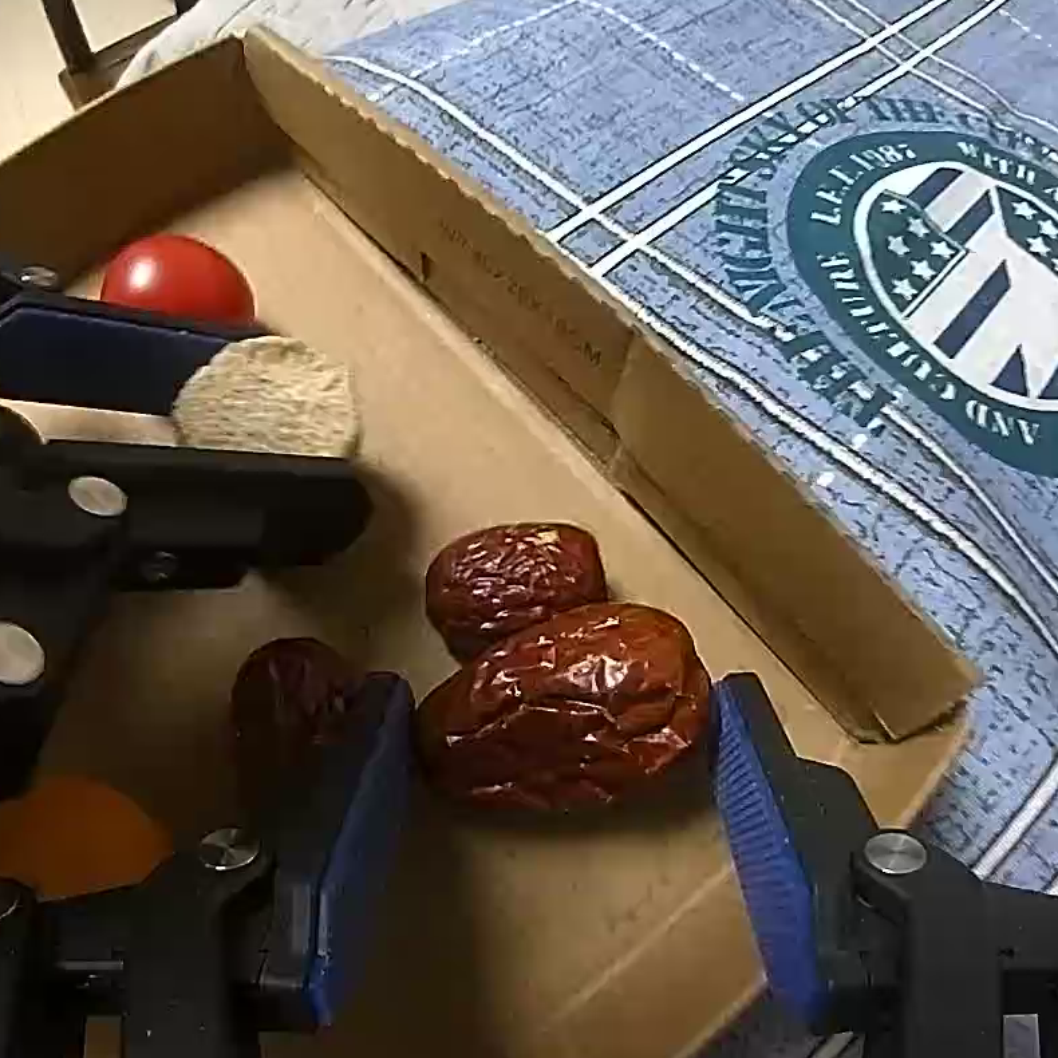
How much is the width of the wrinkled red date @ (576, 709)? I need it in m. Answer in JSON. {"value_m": 0.028}
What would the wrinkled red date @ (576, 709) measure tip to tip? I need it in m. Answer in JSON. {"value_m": 0.042}
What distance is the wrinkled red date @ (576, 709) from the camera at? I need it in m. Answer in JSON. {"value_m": 0.109}
